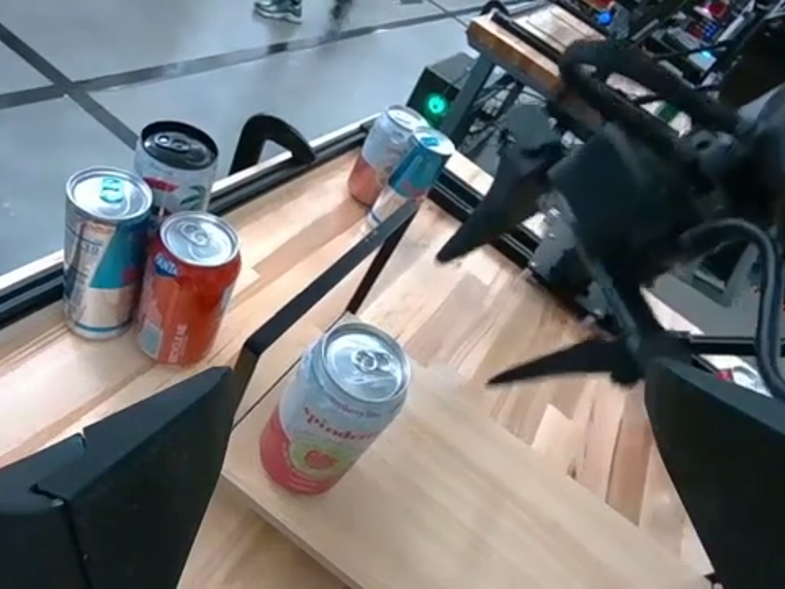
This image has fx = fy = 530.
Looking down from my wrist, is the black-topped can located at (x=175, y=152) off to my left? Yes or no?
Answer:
Yes
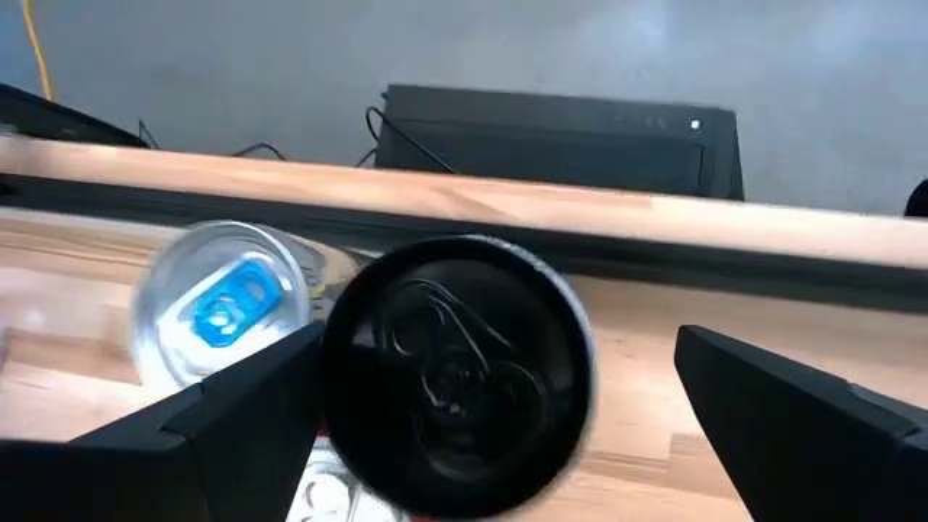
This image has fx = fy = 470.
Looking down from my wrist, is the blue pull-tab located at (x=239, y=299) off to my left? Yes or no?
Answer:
Yes
